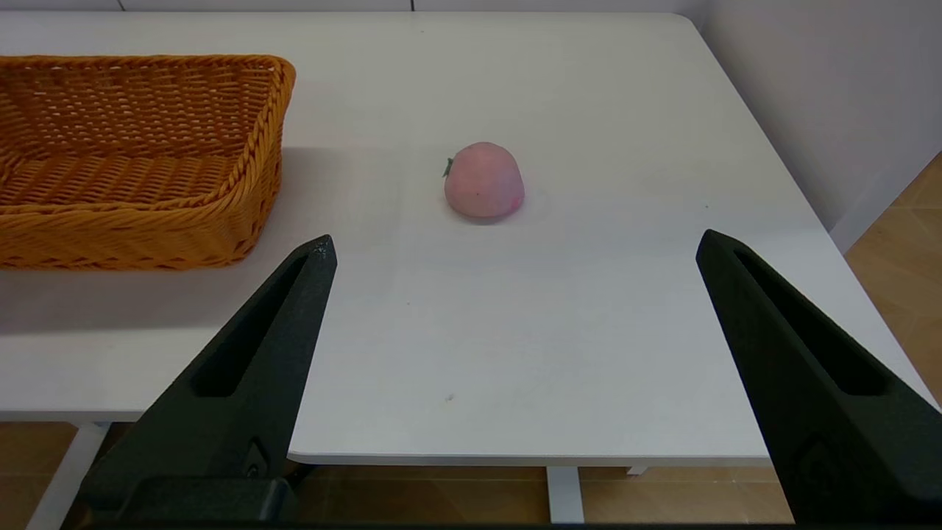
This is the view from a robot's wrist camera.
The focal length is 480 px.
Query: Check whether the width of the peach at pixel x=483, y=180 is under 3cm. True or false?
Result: false
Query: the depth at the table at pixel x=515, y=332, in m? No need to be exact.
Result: Its depth is about 0.34m.
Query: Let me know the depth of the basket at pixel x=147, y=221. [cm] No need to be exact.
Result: Roughly 31cm.
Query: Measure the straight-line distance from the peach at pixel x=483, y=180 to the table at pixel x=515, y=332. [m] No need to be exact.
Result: Best guess: 0.13m.
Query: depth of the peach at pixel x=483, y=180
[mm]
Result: About 388mm.
